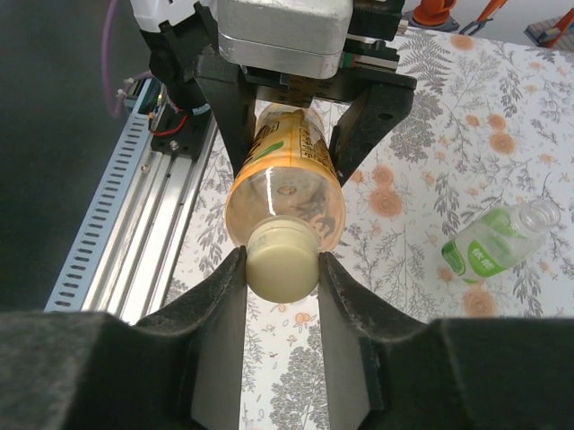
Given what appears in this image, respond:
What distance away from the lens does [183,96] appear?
0.489 m

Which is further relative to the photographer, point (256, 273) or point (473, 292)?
point (473, 292)

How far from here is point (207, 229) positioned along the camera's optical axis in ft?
1.501

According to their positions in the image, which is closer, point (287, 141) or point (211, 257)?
point (287, 141)

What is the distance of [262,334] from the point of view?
408mm

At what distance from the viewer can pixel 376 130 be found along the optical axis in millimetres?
186

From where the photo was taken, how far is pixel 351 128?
194 millimetres

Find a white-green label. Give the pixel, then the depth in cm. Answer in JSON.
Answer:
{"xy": [493, 244], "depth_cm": 35.0}

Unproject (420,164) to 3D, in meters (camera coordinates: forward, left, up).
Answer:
(0.515, -0.192, 0.072)

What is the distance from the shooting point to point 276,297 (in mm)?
140

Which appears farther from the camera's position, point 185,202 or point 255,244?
point 185,202

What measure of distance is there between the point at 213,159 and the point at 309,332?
10.53 inches

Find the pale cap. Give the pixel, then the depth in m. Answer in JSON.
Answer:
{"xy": [281, 260], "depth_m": 0.133}

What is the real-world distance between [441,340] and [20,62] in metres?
0.728

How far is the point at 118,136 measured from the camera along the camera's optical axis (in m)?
0.509

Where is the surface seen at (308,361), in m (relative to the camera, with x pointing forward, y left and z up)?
(0.398, -0.022, -0.168)

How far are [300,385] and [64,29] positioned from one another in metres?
0.670

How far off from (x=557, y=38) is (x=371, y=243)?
606 millimetres

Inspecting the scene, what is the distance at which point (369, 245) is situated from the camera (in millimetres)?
459
